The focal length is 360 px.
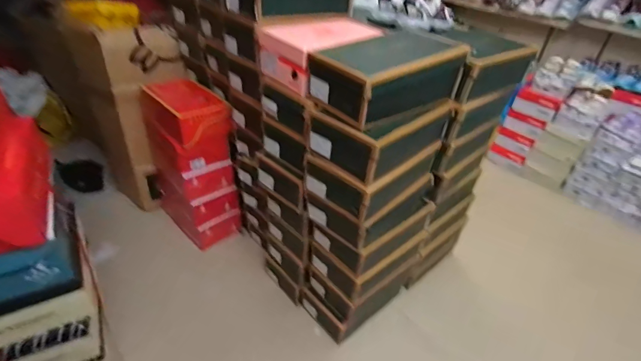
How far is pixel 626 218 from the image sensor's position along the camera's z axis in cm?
178.1

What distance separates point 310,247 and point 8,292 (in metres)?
0.694

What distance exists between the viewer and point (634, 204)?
174.6cm

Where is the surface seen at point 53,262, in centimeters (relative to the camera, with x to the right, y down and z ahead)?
(-50.9, 15.7, 67.6)

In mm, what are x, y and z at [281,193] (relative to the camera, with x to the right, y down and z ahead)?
(-115, 40, 1046)

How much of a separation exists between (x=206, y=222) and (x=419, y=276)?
2.729 ft

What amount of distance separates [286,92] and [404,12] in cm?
44.1

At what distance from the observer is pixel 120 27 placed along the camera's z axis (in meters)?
1.212

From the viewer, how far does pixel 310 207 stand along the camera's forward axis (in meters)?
0.937

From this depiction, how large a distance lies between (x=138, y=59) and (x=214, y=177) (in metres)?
0.495

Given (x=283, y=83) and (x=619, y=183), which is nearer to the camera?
(x=283, y=83)

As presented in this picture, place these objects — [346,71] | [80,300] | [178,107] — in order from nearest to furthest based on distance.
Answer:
[346,71]
[80,300]
[178,107]

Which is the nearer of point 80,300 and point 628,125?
point 80,300

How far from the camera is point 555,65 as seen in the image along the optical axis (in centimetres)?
180.7

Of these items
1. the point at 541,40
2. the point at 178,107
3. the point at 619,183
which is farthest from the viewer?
the point at 541,40

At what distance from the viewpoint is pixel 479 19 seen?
87.54 inches

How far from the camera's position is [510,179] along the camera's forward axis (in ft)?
6.788

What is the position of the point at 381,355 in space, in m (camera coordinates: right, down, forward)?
(0.223, 0.636, 1.290)

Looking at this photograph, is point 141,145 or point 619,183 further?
point 619,183

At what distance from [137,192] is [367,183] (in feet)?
3.649

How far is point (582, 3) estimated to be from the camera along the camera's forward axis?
191.3cm

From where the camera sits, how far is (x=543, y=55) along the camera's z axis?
89.31 inches

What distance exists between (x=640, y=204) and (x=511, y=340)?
92.0 centimetres
